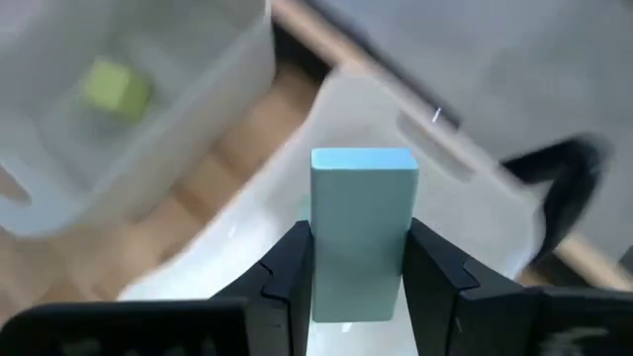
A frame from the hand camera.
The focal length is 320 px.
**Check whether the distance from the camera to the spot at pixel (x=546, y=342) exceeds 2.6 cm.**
Yes.

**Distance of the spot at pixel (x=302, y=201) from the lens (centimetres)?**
Approximately 24.6 cm.

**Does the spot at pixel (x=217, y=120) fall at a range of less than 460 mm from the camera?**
Yes.

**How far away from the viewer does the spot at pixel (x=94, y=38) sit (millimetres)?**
Approximately 254 mm.

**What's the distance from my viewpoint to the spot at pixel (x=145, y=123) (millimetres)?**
Approximately 260 mm.

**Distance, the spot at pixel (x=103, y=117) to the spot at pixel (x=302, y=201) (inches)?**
Approximately 7.1 in.

